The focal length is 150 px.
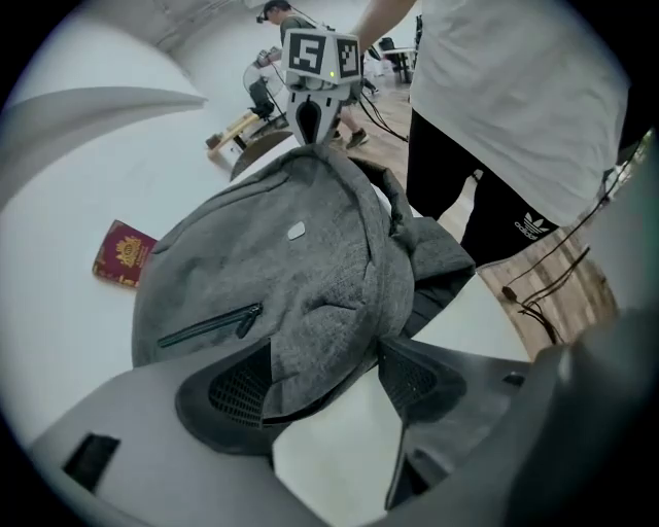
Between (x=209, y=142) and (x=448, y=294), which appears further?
(x=209, y=142)

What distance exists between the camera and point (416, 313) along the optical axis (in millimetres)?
120

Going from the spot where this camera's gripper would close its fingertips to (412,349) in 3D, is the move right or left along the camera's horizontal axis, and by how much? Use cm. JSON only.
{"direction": "right", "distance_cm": 3.0}

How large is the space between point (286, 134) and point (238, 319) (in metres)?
0.986

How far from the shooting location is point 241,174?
1.238 feet

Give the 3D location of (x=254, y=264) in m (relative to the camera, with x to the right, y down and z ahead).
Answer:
(-0.070, 0.000, 0.139)

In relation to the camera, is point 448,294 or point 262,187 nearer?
point 448,294

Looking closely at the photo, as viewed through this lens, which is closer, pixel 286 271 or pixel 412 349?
pixel 412 349

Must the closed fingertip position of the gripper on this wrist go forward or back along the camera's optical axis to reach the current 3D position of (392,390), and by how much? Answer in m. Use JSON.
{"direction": "back", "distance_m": 0.042}

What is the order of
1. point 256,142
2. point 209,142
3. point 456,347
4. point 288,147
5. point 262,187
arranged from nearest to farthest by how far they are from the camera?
point 456,347
point 262,187
point 288,147
point 256,142
point 209,142

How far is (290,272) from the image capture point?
128 mm

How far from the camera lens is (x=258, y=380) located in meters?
0.065

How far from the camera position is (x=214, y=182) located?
3.490ft

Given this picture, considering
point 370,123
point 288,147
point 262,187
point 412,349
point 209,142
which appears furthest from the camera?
point 370,123

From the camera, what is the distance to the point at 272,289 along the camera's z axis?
12.6cm

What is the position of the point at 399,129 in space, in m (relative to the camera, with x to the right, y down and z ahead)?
(0.876, -1.697, 1.497)

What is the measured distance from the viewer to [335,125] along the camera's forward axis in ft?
0.629

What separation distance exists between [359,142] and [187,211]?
1828mm

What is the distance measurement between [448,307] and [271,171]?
0.303 meters

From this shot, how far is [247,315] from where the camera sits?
0.120m

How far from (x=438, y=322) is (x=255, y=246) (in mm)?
187

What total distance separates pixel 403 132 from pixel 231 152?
225.4cm

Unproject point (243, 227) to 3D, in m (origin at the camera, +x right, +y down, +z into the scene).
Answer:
(-0.095, -0.040, 0.157)

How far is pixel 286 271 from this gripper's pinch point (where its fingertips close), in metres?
0.067

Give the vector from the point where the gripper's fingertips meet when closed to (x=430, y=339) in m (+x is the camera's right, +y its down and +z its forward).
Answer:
(0.080, 0.012, 0.004)

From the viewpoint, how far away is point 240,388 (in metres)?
0.050

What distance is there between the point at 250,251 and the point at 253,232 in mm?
25
